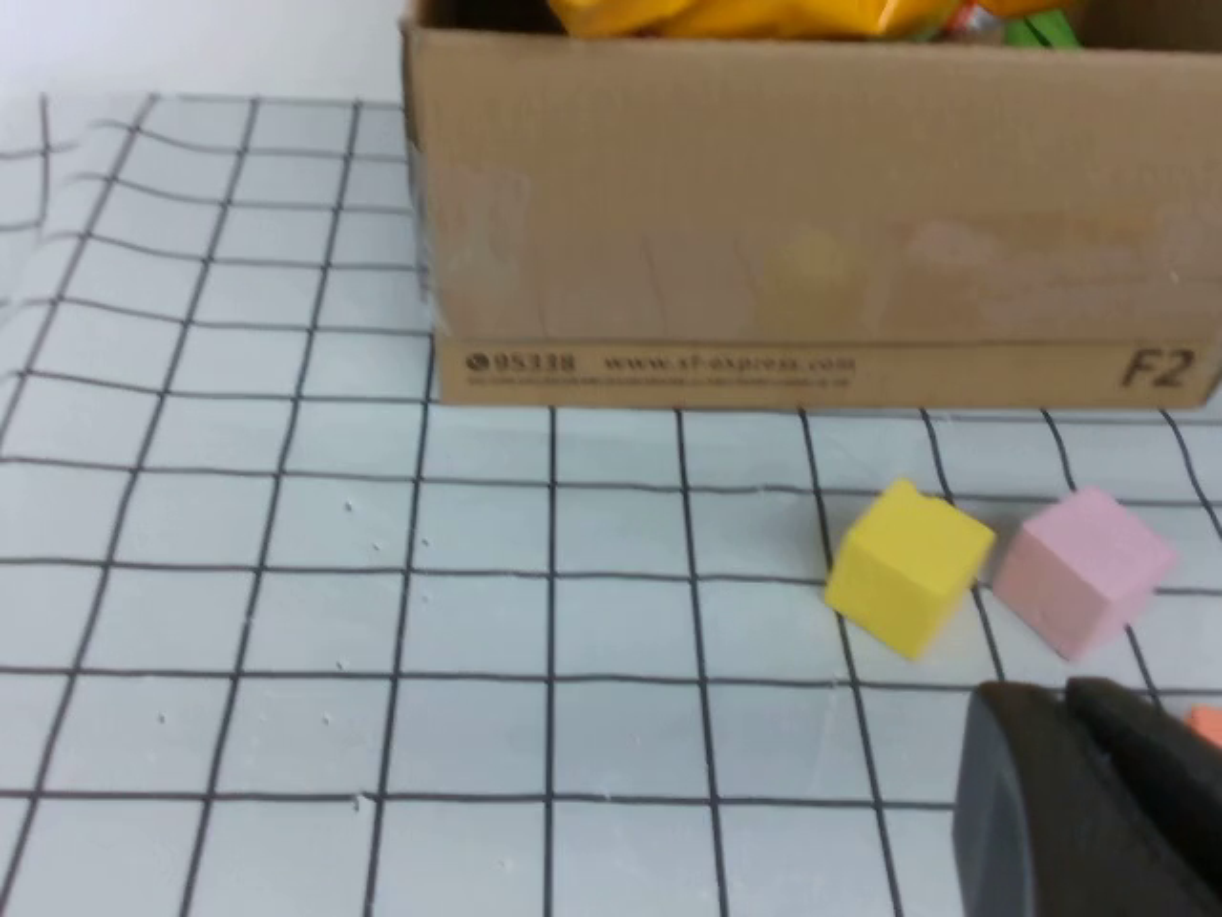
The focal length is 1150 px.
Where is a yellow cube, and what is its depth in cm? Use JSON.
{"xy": [909, 558], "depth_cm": 36.7}
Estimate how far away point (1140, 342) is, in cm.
44.4
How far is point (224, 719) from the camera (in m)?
0.357
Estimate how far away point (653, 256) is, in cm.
39.4
